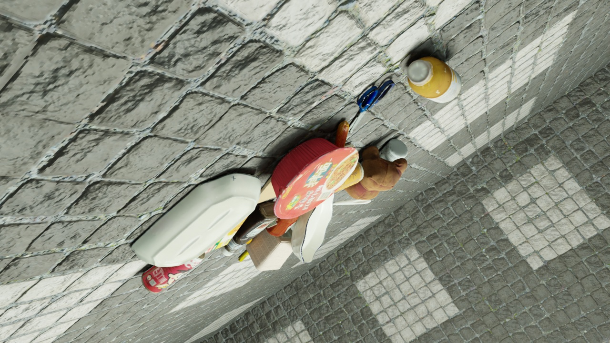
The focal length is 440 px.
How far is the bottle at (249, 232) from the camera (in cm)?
102.8
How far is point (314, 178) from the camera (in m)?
0.788
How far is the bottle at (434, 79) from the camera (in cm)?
77.3
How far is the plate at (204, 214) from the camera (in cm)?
77.0
